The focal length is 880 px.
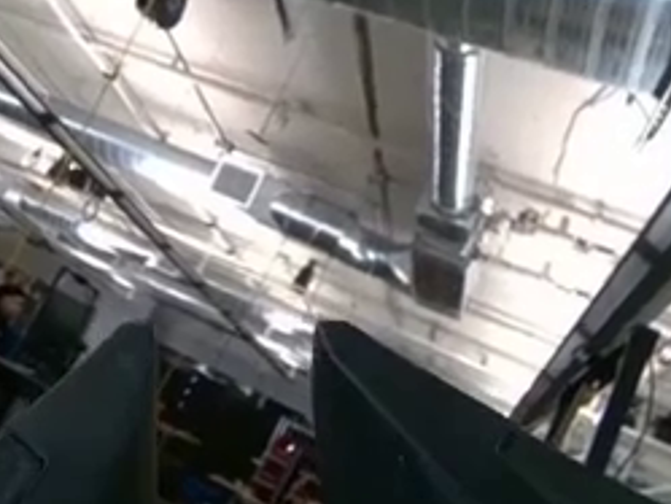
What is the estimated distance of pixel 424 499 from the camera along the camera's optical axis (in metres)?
0.075

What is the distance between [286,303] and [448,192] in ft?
5.478

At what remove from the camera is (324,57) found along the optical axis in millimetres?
3903

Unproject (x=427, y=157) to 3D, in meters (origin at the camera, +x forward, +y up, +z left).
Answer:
(4.427, 0.465, -0.424)

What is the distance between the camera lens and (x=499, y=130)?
3843 millimetres

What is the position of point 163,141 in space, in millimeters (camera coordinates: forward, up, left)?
(5430, 699, 1096)

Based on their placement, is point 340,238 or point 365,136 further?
point 340,238

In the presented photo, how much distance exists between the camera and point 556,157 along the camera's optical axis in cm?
385.6

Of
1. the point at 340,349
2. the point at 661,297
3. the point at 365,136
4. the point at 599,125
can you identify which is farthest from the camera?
the point at 365,136

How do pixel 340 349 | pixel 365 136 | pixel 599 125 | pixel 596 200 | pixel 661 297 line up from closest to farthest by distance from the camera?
pixel 340 349 < pixel 661 297 < pixel 599 125 < pixel 596 200 < pixel 365 136

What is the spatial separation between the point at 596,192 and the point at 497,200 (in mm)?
555

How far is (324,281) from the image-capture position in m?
5.501

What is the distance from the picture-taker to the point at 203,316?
5.426m

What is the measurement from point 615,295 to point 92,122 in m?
3.536

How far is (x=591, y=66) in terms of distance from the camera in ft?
8.262

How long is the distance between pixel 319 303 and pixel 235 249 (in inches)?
24.28

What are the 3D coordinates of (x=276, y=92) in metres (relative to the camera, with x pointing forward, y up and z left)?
(4.441, 0.808, 0.311)

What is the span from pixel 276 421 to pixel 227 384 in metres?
0.363

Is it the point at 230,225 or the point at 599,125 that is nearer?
the point at 599,125

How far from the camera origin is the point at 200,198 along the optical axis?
5.358m

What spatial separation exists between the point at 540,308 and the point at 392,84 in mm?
1717

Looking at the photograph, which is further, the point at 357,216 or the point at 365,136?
the point at 357,216

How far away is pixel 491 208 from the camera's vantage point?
4.446 metres
